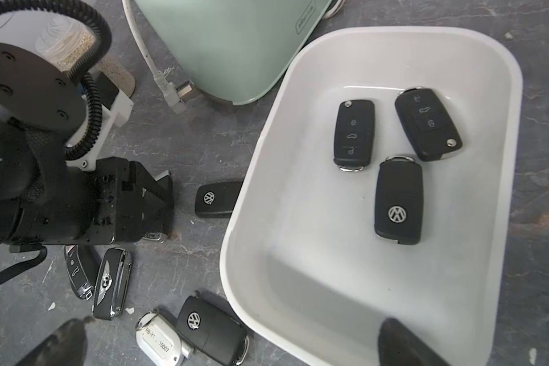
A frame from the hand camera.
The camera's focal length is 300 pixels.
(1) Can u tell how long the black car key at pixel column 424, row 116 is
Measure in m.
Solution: 0.064
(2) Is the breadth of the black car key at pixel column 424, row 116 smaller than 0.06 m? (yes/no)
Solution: Yes.
